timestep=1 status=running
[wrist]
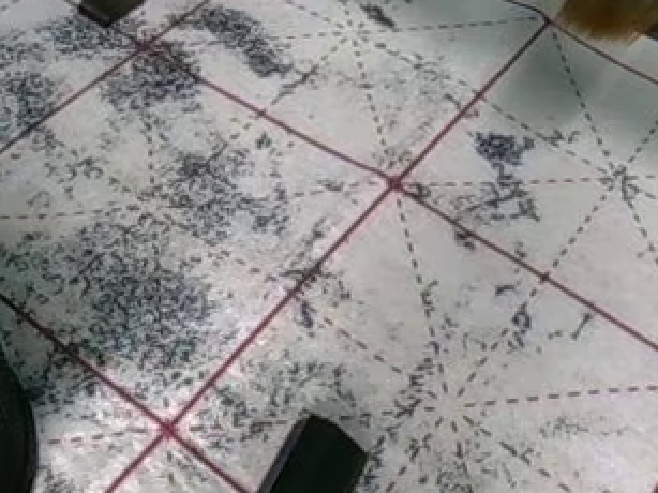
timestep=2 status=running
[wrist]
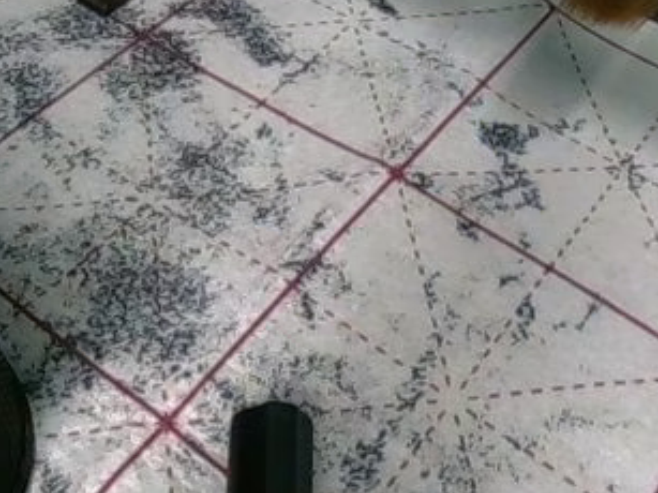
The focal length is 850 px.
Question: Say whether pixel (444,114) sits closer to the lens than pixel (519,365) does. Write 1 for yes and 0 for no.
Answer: 0

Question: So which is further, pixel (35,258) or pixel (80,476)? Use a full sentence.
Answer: As for pixel (35,258) and pixel (80,476), the farther away is pixel (35,258).

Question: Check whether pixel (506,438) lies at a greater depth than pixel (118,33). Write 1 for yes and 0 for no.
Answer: 0

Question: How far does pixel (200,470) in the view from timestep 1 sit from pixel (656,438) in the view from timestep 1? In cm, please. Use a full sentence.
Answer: The estimated distance from pixel (200,470) in the view from timestep 1 to pixel (656,438) in the view from timestep 1 is 11.3 cm.

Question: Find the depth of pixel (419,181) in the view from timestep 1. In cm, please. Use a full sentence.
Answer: Relative to the camera, pixel (419,181) in the view from timestep 1 sits at a depth of 25.8 cm.

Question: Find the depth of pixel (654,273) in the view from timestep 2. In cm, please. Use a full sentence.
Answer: Pixel (654,273) in the view from timestep 2 sits 24.2 cm from the camera.

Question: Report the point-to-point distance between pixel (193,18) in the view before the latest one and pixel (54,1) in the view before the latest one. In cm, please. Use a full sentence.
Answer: The distance from pixel (193,18) in the view before the latest one to pixel (54,1) in the view before the latest one is 4.9 cm.

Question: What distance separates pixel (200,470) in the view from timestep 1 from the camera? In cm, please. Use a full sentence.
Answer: The z-distance from the camera to pixel (200,470) in the view from timestep 1 is 19.5 cm.

